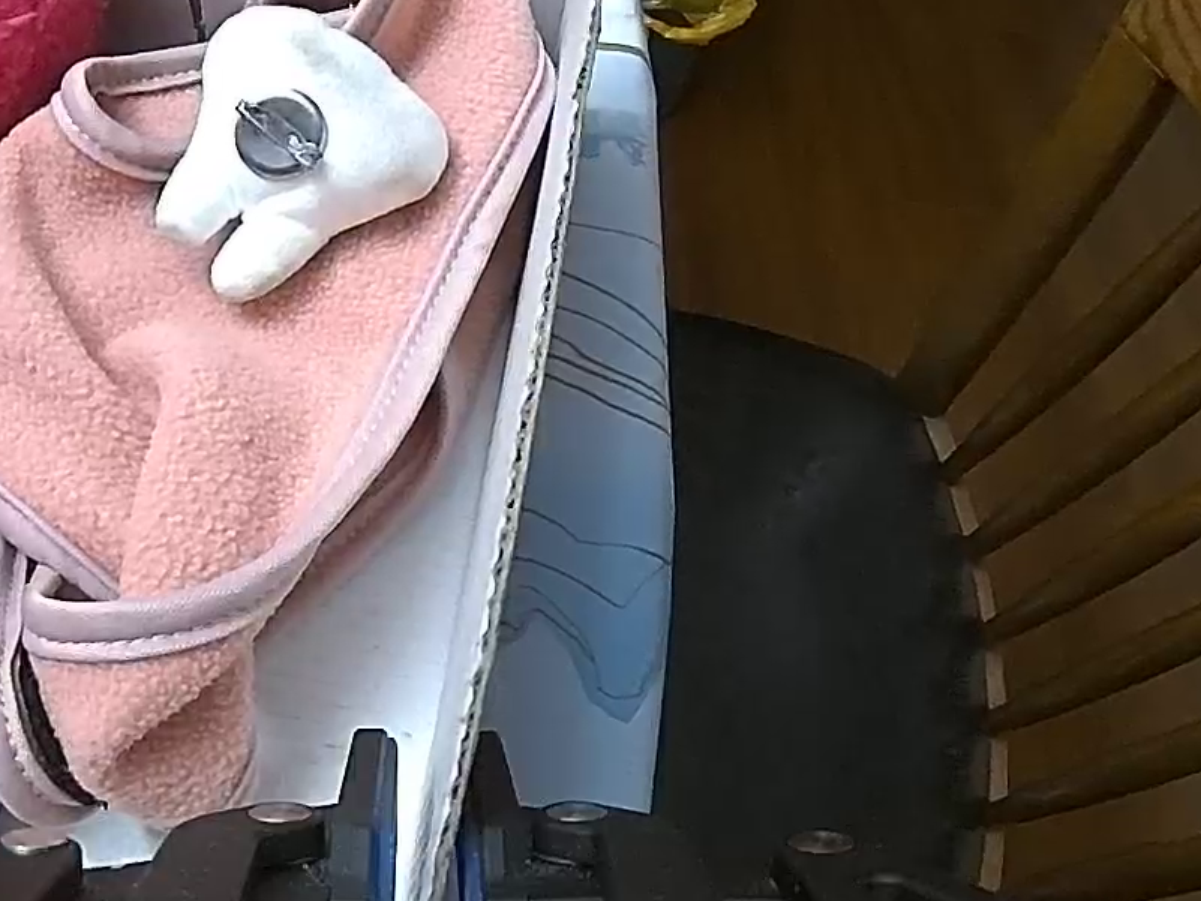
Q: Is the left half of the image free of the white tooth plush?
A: no
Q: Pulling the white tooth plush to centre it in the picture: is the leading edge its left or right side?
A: right
